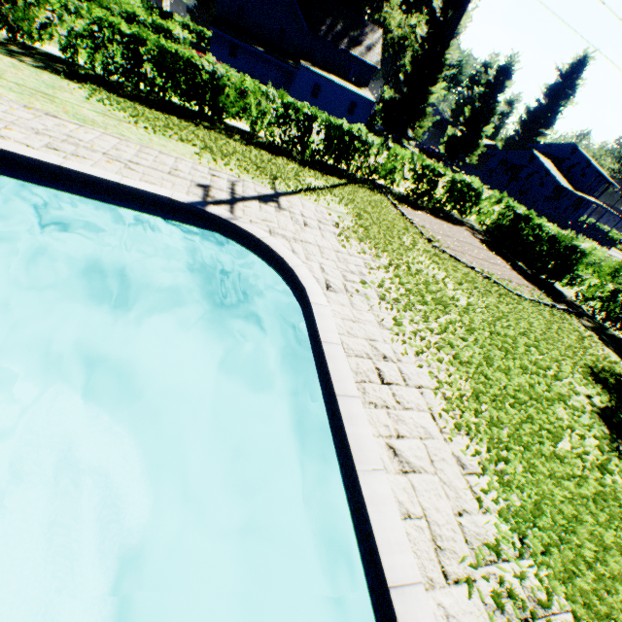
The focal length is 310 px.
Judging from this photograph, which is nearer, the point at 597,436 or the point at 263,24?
the point at 597,436

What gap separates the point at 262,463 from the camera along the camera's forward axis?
18.2ft

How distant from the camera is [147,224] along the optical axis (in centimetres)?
595

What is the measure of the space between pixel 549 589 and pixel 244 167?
378 inches

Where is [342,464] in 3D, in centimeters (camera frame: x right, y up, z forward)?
(33, -159, 323)

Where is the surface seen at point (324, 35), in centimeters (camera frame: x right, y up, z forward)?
(162, 3394, 3831)

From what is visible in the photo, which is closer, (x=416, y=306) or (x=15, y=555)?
(x=15, y=555)

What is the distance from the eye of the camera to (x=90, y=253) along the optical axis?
241 inches

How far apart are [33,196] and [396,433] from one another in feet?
22.5

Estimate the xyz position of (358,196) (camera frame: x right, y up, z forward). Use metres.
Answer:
(1.67, 4.04, 11.01)

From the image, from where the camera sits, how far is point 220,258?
640 centimetres

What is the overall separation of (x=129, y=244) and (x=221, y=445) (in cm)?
425

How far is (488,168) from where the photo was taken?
49000 mm

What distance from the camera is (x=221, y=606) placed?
388cm

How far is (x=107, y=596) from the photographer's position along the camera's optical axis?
3.61 metres

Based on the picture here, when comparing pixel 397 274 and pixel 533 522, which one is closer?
pixel 533 522

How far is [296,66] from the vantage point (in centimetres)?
3631

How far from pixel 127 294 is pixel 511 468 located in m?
7.49

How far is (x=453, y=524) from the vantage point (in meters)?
2.88

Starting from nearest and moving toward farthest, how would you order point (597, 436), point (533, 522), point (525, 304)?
point (533, 522)
point (597, 436)
point (525, 304)

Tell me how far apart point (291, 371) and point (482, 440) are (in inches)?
112

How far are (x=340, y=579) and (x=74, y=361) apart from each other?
5735 mm

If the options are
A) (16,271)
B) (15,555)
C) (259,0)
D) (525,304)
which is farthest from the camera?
(259,0)
